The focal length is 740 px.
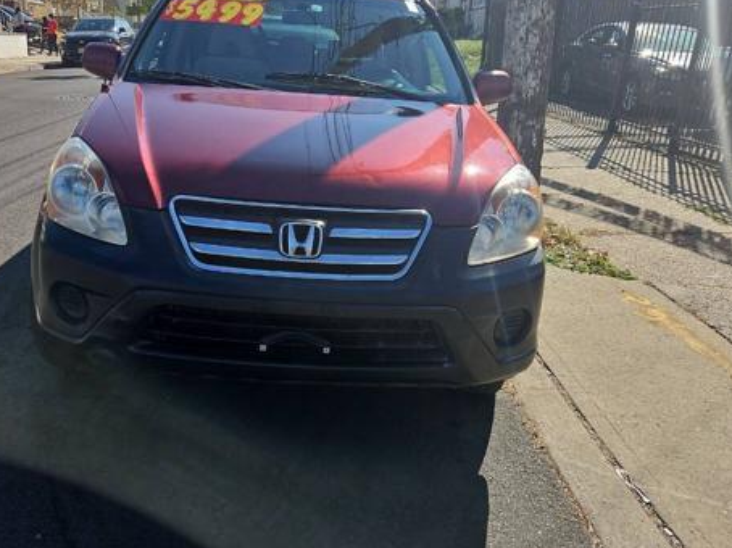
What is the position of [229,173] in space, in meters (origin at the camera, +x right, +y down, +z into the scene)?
(-0.47, -0.35, 2.52)

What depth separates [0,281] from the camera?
14.2 ft

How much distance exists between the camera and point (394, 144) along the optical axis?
2.85m

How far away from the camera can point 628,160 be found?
9389mm

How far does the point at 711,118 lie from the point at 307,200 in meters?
7.82

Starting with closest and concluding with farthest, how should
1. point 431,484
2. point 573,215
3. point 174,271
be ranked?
point 174,271 < point 431,484 < point 573,215

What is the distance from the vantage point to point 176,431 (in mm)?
2953

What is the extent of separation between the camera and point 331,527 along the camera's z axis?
8.29 ft

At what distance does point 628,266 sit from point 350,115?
2979 millimetres

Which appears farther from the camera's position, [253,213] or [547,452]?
[547,452]

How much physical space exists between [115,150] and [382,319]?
1.15 meters

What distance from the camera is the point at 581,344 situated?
4.02 meters

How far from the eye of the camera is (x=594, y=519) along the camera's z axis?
271 cm

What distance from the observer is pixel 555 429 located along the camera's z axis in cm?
325

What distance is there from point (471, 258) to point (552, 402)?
3.82 ft

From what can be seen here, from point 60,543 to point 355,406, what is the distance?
4.45 ft

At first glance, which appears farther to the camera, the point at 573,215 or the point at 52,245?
the point at 573,215

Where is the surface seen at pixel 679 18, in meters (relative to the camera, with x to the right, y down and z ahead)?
(3.96, -3.24, 9.52)

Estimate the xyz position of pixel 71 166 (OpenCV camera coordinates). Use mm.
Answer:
(-1083, -394, 2641)

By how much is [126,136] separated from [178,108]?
1.14 feet

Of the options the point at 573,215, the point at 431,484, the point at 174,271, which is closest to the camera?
the point at 174,271

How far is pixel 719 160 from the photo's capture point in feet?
28.3
